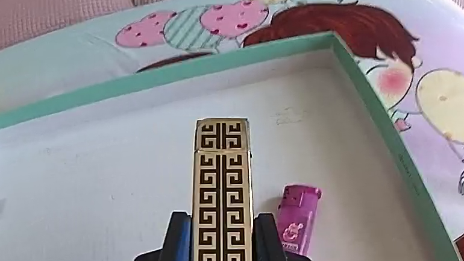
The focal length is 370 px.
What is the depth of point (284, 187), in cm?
20.9
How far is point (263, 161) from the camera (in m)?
0.222
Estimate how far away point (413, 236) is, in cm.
17.1
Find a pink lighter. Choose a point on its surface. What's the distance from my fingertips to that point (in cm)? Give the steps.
Where the fingertips would meet: at (220, 228), depth ≈ 12.9 cm
Pink lighter: at (299, 200), depth ≈ 19.0 cm
Forward = object depth - fingertip depth = 19.0 - 12.9 = 6.1 cm
Right of the fingertips ≈ 4.2 cm
Down from the fingertips ≈ 0.2 cm
Distance = √(forward² + right² + down²) = √(6.1² + 4.2² + 0.2²) = 7.4 cm
